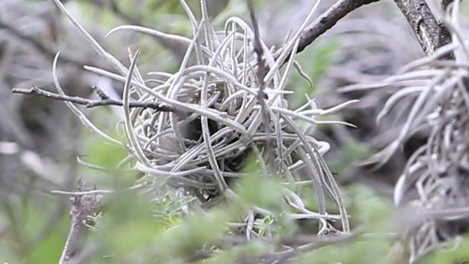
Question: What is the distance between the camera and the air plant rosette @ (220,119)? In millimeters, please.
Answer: 423 mm

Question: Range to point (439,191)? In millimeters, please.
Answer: 356 mm

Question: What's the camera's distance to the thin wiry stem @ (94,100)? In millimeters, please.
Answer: 433 mm

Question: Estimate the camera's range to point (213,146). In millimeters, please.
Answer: 433 mm

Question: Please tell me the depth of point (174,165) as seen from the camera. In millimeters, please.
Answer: 429 mm

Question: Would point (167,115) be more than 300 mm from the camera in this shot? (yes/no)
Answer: yes

